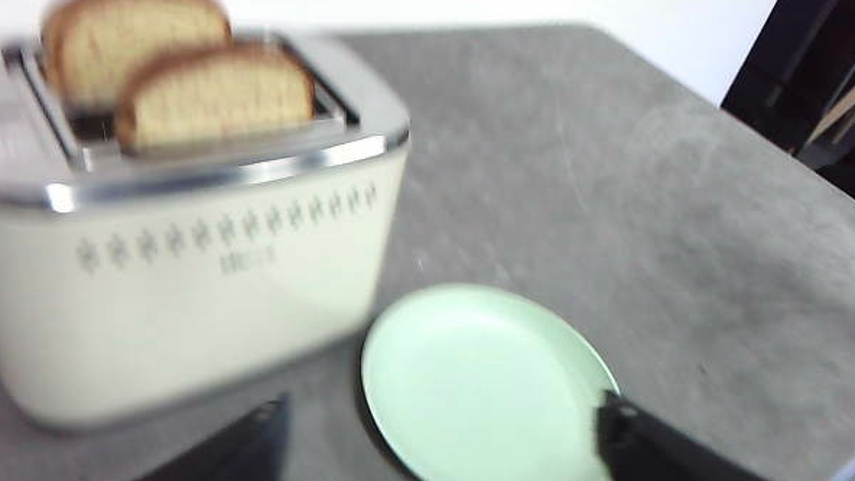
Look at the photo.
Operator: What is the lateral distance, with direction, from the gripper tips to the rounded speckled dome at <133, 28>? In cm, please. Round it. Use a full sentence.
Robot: Lining my fingers up with the rounded speckled dome at <133, 28> takes a sideways move of 17 centimeters to the left.
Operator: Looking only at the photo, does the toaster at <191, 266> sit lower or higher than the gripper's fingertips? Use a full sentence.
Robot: In the photo, the toaster at <191, 266> appears higher than the gripper's fingertips.
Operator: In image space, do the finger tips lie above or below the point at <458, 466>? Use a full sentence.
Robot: In the picture, the finger tips are above the point at <458, 466>.
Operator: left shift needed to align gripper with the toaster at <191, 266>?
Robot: yes
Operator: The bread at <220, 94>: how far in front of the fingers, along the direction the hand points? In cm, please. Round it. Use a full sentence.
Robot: Only counting the approach direction, the bread at <220, 94> is forward of the fingertip plane by 23 centimeters.
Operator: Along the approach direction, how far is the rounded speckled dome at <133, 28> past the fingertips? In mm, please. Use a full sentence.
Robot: The remaining forward travel before the fingers are even with the rounded speckled dome at <133, 28> is 269 millimeters.
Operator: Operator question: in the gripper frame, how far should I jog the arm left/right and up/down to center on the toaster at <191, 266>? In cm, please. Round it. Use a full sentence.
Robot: To line the gripper up with the toaster at <191, 266> in its own frame, it should move 14 centimeters to the left and 5 centimeters down.
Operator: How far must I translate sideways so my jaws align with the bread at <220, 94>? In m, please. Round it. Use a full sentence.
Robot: The lateral offset of the bread at <220, 94> from the gripper fingertips is 0.11 meters to the left.
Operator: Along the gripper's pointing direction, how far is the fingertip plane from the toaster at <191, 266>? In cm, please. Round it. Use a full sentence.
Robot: In the pointing direction, the distance still to close between the jaws and the toaster at <191, 266> is 22 centimeters.
